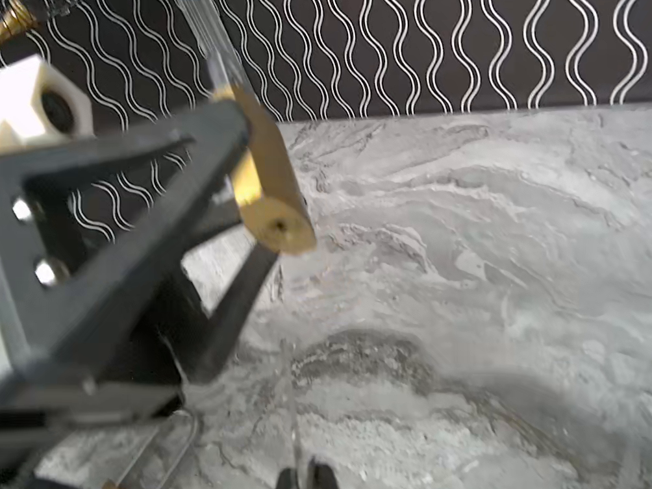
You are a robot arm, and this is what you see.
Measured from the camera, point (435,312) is 34.8 cm away.
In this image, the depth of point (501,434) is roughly 26.7 cm.
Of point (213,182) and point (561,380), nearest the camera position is point (213,182).
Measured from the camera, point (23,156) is 12.0 cm away.
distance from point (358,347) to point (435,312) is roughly 6.7 cm
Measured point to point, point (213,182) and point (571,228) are 33.0 cm apart.
